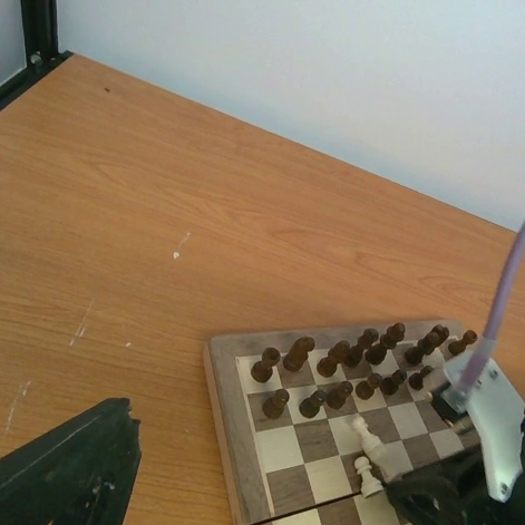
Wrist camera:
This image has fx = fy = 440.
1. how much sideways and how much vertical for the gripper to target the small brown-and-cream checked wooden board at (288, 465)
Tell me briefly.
Translate 3.0 cm left and 19.0 cm down.
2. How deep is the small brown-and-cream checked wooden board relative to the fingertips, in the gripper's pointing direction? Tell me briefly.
About 15.5 cm.
